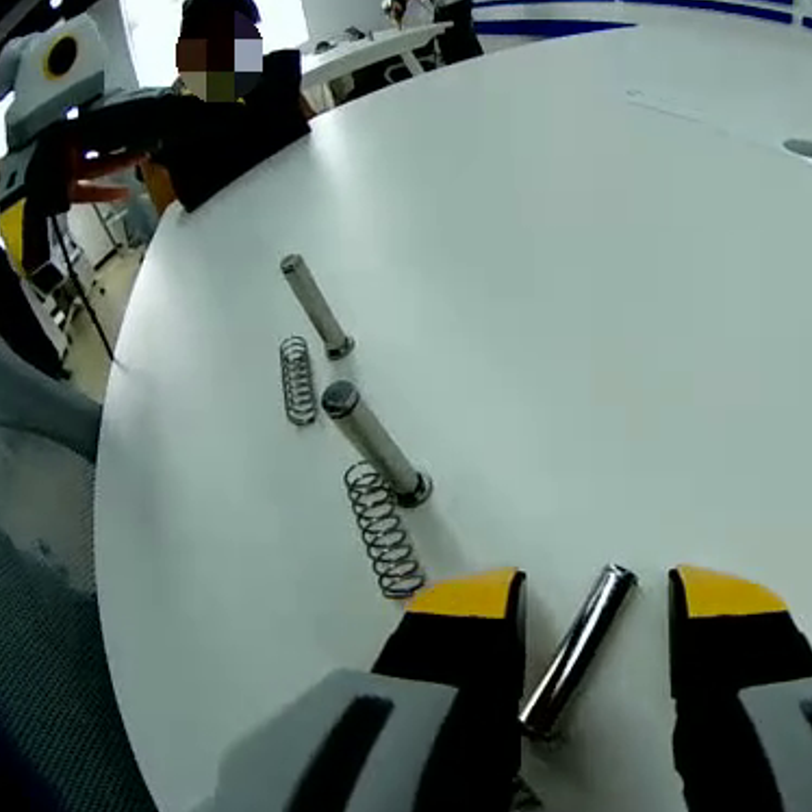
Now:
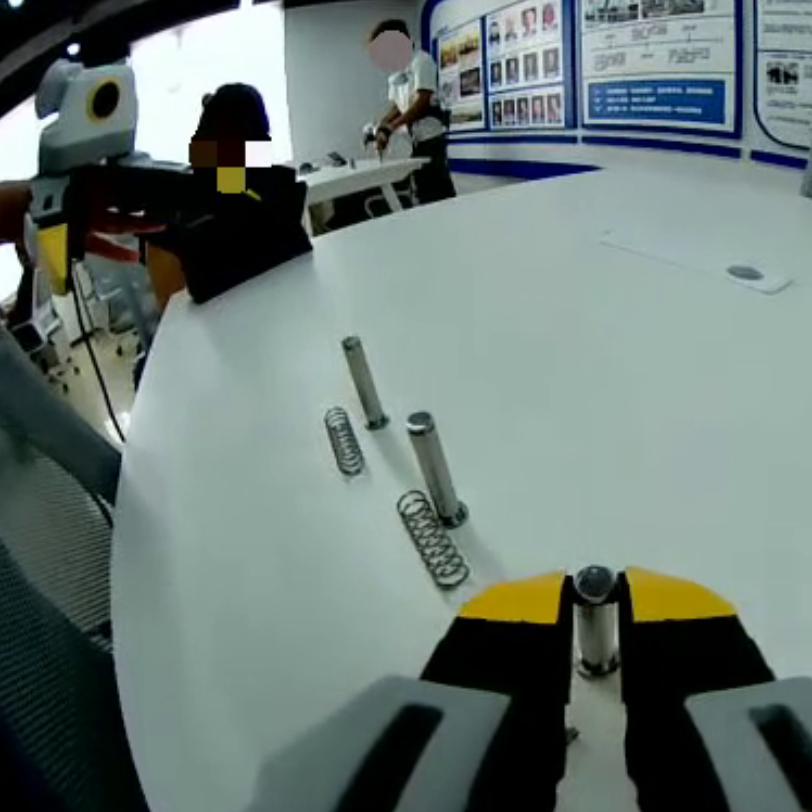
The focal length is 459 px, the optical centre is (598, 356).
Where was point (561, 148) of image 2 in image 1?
[596, 7]
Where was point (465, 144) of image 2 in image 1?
[492, 6]
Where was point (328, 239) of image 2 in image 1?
[331, 120]
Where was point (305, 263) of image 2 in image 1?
[302, 152]
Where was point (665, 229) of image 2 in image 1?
[708, 90]
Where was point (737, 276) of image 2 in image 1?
[794, 151]
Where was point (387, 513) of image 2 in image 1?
[342, 480]
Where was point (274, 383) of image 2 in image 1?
[246, 301]
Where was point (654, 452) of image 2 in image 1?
[677, 401]
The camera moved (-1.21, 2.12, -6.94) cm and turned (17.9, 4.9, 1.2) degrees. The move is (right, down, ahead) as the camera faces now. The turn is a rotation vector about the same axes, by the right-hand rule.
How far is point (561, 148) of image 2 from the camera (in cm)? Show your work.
Match in image 1: (596, 7)
Lens distortion: too large to triangulate
Estimated depth ≈ 305.4 cm
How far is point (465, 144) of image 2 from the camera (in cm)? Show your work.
Match in image 1: (492, 6)
Lens distortion: too large to triangulate
Estimated depth ≈ 392.0 cm
